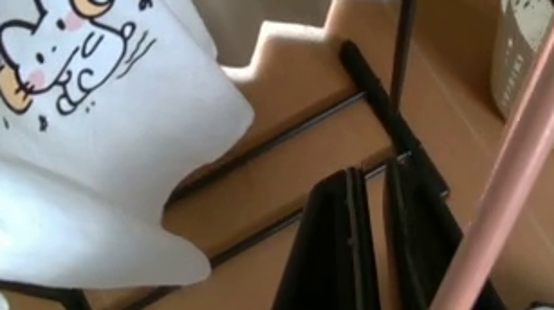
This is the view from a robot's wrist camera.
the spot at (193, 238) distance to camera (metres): 1.2
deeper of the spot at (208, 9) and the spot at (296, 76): spot at (296, 76)
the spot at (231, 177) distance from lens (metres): 1.3
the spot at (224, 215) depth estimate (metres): 1.2
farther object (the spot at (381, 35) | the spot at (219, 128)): spot at (381, 35)
